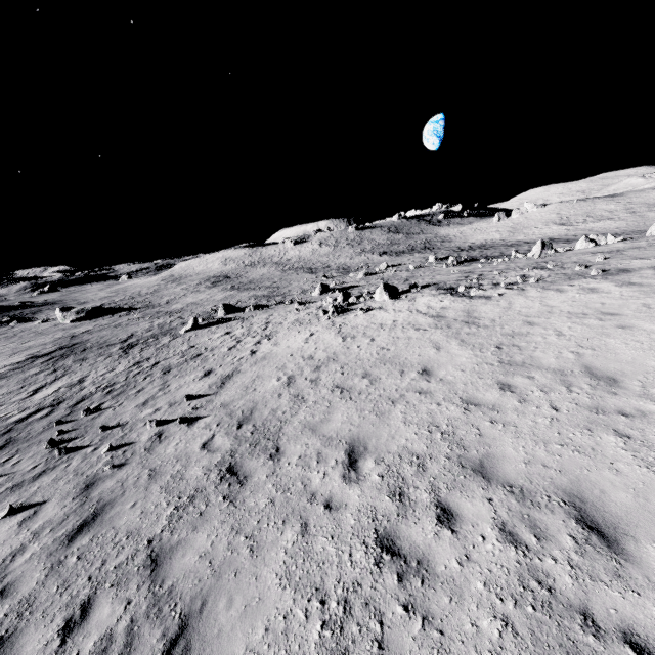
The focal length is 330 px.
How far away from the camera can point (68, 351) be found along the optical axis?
29516 mm

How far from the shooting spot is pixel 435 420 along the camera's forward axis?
298 inches

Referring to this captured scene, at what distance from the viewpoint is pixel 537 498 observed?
16.7 ft

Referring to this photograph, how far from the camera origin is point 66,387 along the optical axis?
61.8 feet

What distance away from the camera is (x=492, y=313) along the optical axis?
43.0 feet

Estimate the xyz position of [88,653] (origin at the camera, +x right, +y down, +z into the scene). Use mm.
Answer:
(-3249, 4432, 4453)

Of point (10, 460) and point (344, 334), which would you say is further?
point (344, 334)

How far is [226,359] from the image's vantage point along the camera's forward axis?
56.2 ft

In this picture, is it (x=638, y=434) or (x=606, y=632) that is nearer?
(x=606, y=632)

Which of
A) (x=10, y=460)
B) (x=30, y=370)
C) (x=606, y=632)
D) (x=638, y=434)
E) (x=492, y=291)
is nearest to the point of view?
(x=606, y=632)

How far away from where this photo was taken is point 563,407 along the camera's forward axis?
6.82 meters

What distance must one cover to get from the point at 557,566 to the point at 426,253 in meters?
64.6

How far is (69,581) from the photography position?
564 centimetres

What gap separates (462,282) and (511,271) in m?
2.84

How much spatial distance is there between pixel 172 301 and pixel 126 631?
2276 inches

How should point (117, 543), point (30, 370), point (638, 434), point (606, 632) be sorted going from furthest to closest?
point (30, 370)
point (117, 543)
point (638, 434)
point (606, 632)

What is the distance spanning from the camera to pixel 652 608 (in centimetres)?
353

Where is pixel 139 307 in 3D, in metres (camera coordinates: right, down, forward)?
(-31.88, -3.39, 55.59)

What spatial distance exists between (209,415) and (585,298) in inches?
545

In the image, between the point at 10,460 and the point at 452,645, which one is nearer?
the point at 452,645

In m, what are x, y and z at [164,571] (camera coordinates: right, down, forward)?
(-2.70, 4.04, 5.43)

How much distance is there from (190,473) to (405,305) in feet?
46.1

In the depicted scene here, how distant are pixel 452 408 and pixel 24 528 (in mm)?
10041
